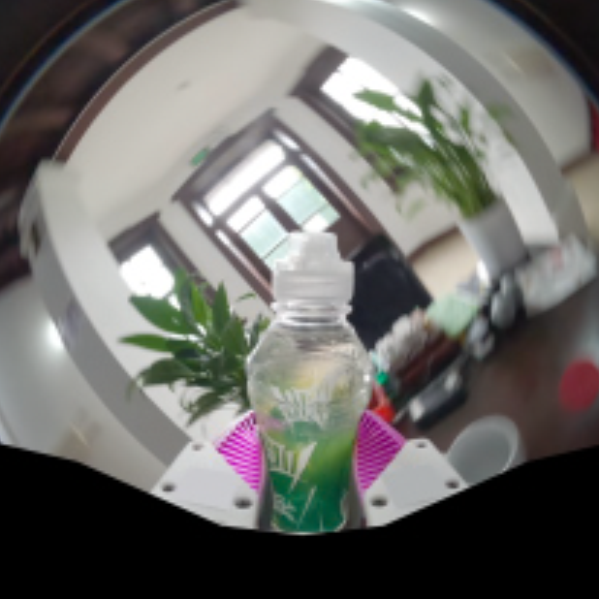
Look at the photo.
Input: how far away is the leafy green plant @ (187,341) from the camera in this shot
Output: roughly 0.53 meters
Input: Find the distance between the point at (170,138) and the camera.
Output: roughly 2.43 meters
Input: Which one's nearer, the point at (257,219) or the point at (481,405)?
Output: the point at (481,405)
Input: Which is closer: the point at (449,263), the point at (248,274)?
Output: the point at (449,263)
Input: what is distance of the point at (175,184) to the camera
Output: roughly 3.21 meters
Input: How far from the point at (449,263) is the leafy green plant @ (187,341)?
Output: roughly 2.66 meters
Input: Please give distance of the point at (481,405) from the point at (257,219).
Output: roughly 3.58 meters
